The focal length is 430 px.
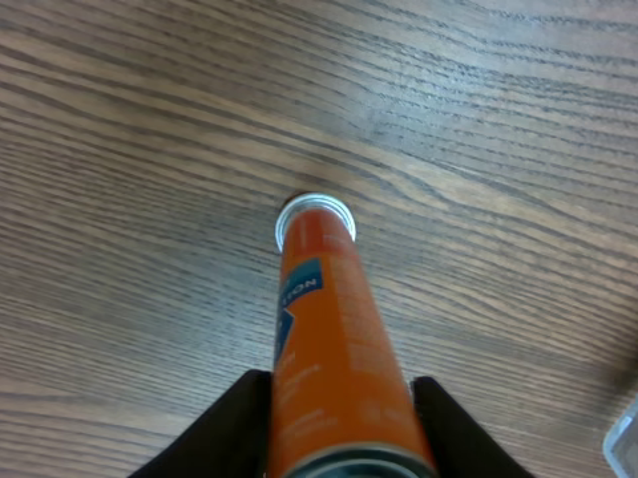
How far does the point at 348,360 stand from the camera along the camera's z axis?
8.1 cm

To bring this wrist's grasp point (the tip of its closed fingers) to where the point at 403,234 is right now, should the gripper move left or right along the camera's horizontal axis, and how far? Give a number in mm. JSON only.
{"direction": "right", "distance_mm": 34}

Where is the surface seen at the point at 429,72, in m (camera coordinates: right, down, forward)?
(0.044, -0.065, 0.167)

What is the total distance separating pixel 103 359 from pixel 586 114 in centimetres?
24.5

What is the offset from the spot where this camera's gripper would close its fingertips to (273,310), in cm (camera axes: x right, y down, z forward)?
(-2.5, -0.1, 10.9)

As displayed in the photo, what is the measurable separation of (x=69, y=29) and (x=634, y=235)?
250 mm

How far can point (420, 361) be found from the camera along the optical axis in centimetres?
21.4

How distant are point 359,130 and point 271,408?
0.122 meters

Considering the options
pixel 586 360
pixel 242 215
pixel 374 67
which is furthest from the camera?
pixel 586 360

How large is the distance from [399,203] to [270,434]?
12.7cm

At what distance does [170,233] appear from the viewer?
0.626ft

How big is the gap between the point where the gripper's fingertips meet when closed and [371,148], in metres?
0.110

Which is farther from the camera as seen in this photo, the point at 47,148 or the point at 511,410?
the point at 511,410

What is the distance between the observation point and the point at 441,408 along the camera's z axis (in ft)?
0.243

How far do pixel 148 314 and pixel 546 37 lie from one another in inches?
8.14

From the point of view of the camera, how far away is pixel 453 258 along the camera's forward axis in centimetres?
19.4

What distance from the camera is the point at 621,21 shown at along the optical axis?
6.26 inches

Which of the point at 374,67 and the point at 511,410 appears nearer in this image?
the point at 374,67

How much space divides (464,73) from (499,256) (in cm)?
8.2

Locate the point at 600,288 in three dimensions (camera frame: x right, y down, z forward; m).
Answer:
(0.134, 0.024, 0.199)

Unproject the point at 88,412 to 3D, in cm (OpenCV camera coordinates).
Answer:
(-11.8, 8.9, 22.5)

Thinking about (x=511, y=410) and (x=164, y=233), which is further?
(x=511, y=410)

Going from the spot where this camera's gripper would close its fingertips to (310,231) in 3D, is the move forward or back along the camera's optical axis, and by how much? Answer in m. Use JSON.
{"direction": "forward", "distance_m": 0.058}

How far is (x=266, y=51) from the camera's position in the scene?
6.50 inches

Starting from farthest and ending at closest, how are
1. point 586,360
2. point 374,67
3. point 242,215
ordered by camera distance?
point 586,360, point 242,215, point 374,67

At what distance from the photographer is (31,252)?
0.639 feet

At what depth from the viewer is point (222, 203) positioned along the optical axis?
0.611ft
